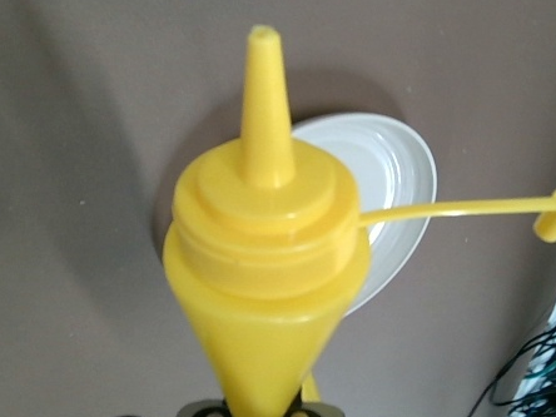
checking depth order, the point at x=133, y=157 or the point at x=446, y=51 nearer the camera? The point at x=133, y=157
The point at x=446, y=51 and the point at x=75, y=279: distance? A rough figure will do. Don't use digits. Two hundred eighty-eight millimetres
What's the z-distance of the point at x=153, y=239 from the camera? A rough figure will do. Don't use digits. Three hundred sixteen millimetres
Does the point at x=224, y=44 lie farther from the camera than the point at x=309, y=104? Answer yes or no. No
